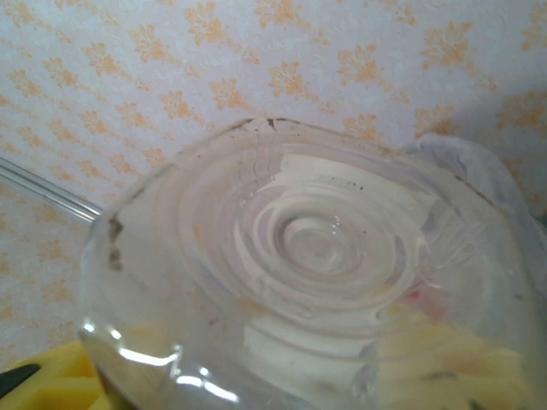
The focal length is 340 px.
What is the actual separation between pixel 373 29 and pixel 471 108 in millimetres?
154

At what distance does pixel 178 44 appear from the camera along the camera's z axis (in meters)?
0.44

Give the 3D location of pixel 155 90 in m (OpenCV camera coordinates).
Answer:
(-0.186, -0.170, 0.507)

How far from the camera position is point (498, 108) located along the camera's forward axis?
1.288 ft

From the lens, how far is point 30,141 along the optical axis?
0.68 metres

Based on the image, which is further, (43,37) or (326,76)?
(43,37)

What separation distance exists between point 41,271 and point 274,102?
2.054 feet

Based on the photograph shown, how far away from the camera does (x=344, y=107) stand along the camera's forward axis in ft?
1.47

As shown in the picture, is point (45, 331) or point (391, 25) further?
point (45, 331)

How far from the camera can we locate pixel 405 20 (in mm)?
355

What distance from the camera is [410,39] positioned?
366 millimetres

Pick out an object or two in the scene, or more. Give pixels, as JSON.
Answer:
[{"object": "bottle", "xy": [316, 240]}]

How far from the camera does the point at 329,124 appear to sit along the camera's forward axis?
1.546 ft

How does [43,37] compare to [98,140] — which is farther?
[98,140]

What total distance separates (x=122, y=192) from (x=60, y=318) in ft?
0.93

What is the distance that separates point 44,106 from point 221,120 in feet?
1.13

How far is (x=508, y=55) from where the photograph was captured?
0.35m

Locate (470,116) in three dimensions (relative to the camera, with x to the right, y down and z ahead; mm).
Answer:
(239, -106, 409)
